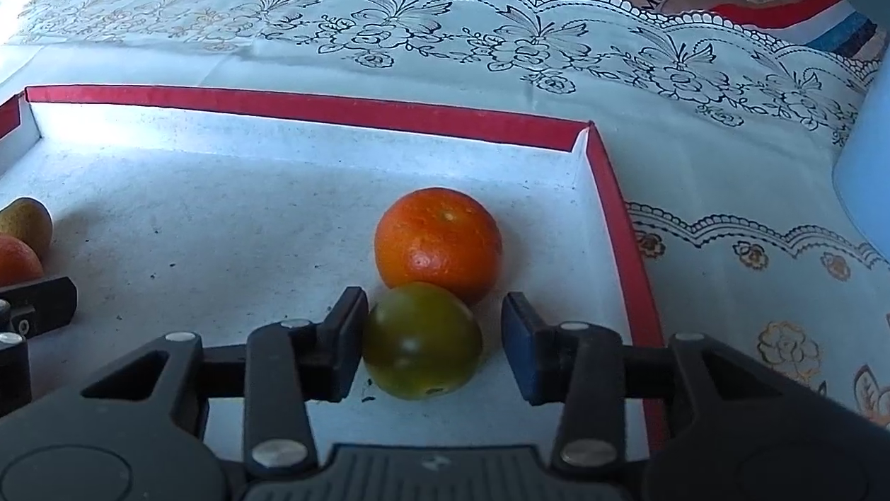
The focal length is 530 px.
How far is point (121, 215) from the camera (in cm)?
20.8
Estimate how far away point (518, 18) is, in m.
0.443
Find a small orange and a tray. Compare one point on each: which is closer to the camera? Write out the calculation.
Small orange: pixel (440, 238), depth ≈ 16.5 cm
Tray: pixel (220, 215), depth ≈ 21.2 cm
Depths: 16.5 < 21.2
Answer: small orange
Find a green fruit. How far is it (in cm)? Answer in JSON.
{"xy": [420, 333], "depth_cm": 13.5}
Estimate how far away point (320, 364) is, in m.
0.094
